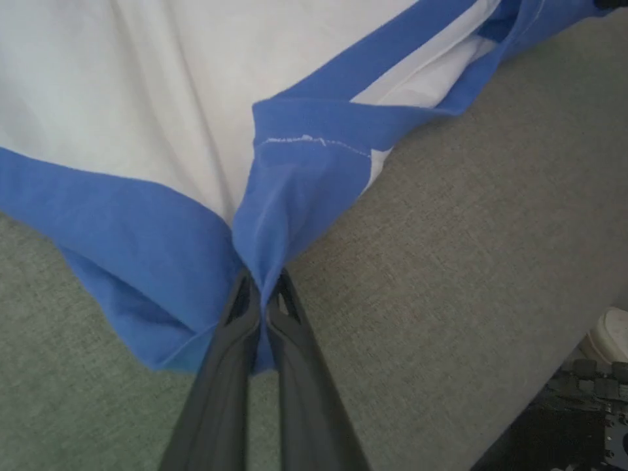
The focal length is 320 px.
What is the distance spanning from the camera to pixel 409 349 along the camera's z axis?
0.145 m

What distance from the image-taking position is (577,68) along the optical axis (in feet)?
0.751

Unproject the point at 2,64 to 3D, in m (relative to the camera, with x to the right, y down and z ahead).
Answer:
(-0.128, -0.071, 0.112)

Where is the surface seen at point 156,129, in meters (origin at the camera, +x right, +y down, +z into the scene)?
(-0.067, -0.045, 0.127)

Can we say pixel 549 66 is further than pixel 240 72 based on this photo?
Yes

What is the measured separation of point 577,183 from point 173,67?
8.91 inches

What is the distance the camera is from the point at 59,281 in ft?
0.381

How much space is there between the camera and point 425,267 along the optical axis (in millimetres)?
158

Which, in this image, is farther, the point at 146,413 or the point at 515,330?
the point at 515,330

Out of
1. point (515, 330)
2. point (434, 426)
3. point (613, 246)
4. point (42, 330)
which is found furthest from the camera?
point (613, 246)

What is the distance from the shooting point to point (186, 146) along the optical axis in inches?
5.16

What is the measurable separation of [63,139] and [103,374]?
0.093 meters

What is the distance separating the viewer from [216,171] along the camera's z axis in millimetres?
133

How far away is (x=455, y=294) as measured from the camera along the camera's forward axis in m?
0.158

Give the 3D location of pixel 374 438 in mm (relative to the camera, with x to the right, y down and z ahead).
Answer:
(23, 80, 130)

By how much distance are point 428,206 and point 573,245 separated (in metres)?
0.086

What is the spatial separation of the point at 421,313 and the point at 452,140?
0.095 m

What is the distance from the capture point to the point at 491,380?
0.498 ft

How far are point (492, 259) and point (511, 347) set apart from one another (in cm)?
4.2

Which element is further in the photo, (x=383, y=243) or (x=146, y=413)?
(x=383, y=243)

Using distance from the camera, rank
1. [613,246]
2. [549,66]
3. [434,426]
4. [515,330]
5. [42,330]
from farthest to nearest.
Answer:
1. [549,66]
2. [613,246]
3. [515,330]
4. [434,426]
5. [42,330]

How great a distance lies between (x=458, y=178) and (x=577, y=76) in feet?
0.450

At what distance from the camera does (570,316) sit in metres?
0.173
